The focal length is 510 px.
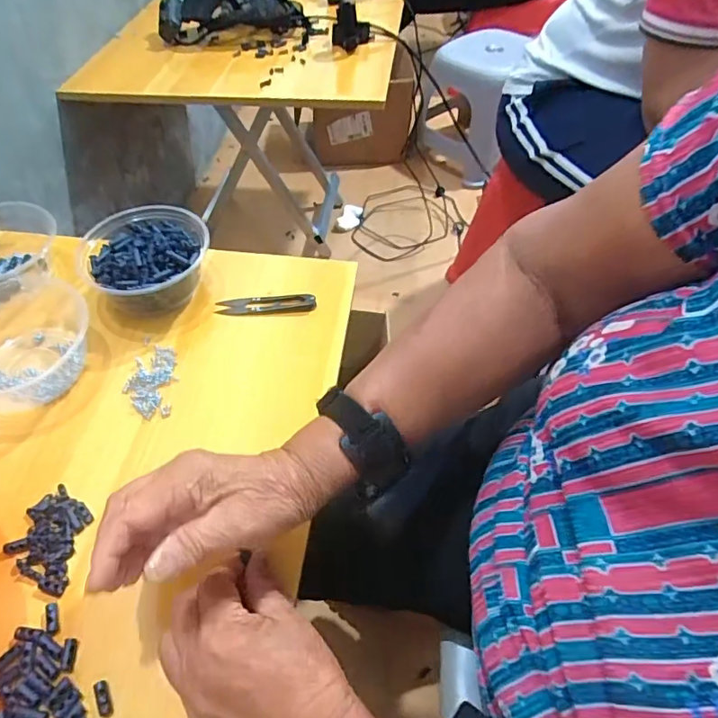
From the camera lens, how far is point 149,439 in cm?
41.3

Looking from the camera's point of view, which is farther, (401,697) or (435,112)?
(435,112)

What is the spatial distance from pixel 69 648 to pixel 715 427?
1.221 feet

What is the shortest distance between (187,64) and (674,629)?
983 mm

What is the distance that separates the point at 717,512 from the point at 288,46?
940 millimetres

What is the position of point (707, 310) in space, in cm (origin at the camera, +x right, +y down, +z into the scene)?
(13.2, -2.0, 22.9)

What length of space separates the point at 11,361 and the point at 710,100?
0.531 metres

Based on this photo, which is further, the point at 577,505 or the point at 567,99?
the point at 567,99

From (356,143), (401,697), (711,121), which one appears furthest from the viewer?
(356,143)

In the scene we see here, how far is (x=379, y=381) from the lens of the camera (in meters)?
0.337

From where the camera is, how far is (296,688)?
27.4 cm

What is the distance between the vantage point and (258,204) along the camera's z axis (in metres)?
1.261

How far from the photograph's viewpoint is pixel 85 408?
1.390 ft

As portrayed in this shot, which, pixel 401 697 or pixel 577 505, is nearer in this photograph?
pixel 577 505

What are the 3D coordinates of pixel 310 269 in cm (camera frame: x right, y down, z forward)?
(-6.0, -9.8, 54.3)

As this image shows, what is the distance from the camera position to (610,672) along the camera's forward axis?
23.6 cm

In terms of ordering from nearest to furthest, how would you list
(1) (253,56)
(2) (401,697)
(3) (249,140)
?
(2) (401,697) < (1) (253,56) < (3) (249,140)

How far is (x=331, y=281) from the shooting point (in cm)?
53.1

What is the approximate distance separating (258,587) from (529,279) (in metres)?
0.259

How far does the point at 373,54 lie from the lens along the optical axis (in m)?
0.885

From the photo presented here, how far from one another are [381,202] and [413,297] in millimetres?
334

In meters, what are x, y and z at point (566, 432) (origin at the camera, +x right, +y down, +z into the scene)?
(0.095, 0.035, 0.271)

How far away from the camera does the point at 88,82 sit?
2.378ft
